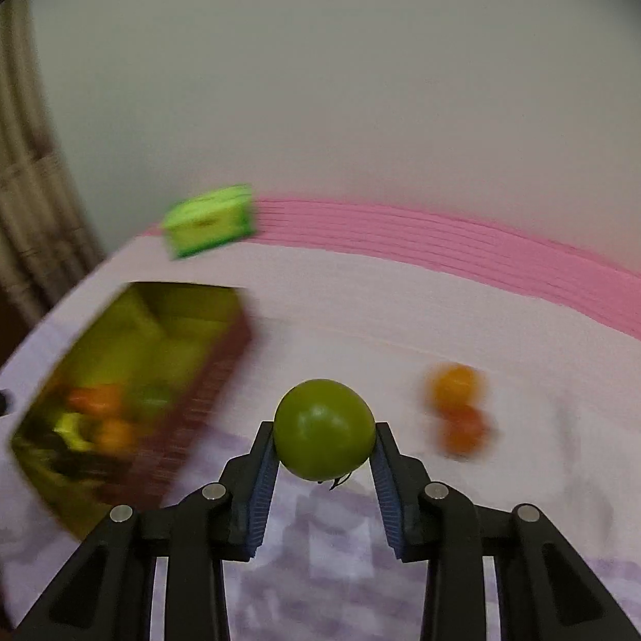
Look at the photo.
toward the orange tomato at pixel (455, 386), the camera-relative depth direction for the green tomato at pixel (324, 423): farther
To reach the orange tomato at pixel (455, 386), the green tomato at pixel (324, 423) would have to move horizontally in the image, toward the right.
